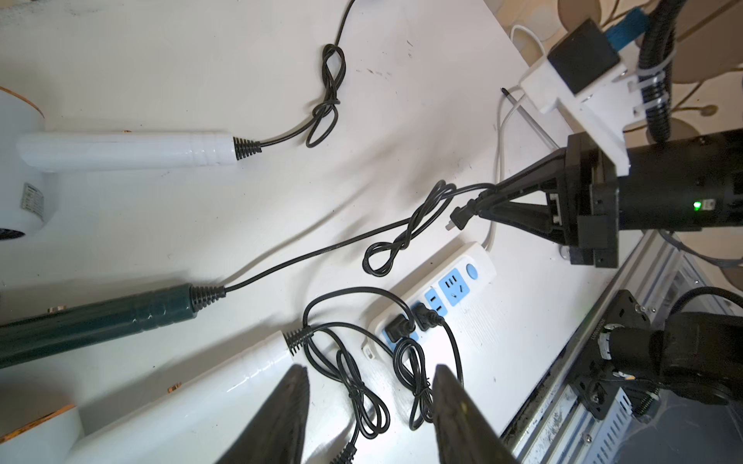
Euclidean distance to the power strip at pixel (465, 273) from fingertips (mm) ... 266
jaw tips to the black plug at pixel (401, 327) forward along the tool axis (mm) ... 132
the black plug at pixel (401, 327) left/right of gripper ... right
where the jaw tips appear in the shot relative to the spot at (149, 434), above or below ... above
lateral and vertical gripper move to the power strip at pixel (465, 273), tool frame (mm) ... right by 123, down by 107
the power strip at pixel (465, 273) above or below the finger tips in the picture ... above
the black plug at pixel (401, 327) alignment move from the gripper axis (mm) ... right by 32, down by 114
